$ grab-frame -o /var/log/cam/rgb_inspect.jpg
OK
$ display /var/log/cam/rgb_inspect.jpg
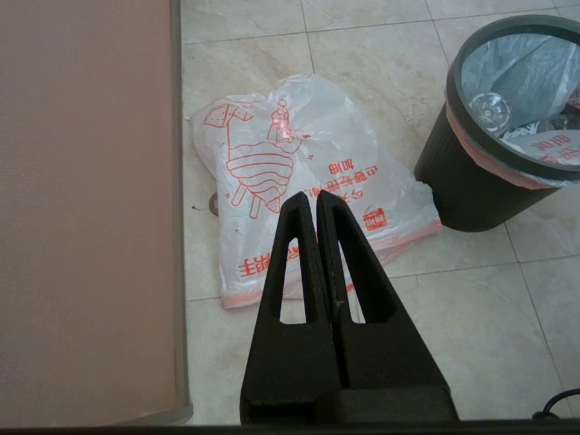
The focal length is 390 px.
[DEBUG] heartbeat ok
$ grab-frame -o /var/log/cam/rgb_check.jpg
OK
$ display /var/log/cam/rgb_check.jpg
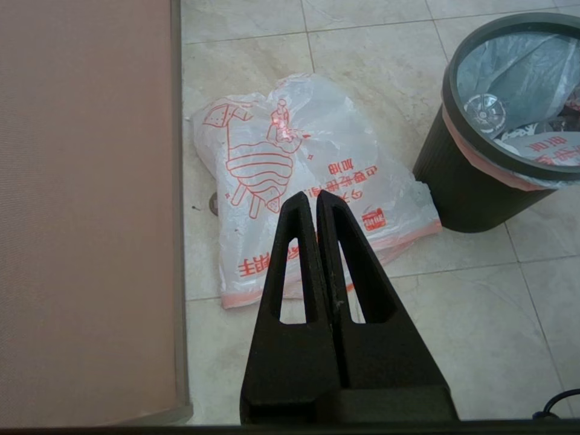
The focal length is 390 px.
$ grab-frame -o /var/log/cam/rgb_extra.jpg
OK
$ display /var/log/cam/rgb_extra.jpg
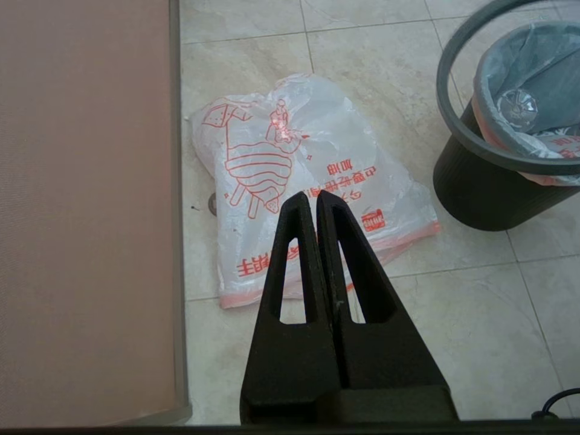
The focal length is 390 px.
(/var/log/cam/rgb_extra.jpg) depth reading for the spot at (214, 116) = 0.729 metres.
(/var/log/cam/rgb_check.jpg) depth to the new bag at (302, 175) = 0.750 metres.
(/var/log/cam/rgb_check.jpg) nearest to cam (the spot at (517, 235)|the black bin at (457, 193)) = The black bin at (457, 193).
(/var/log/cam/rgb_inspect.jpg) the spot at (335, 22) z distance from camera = 1.017 metres.
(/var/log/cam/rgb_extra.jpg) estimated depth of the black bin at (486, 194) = 0.642 metres.
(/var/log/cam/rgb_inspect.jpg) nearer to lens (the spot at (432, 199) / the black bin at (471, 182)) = The black bin at (471, 182).
